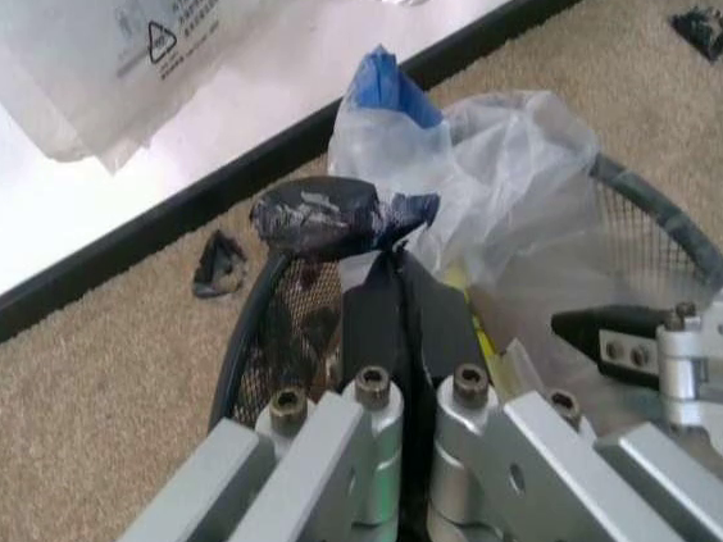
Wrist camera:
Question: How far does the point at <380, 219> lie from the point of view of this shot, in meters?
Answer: 0.12 meters

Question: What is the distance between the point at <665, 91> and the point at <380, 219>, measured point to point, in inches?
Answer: 22 inches

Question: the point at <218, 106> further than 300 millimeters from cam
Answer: yep

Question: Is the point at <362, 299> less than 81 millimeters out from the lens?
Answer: nope

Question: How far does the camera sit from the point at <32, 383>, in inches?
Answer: 17 inches

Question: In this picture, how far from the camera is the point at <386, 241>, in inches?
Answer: 5 inches

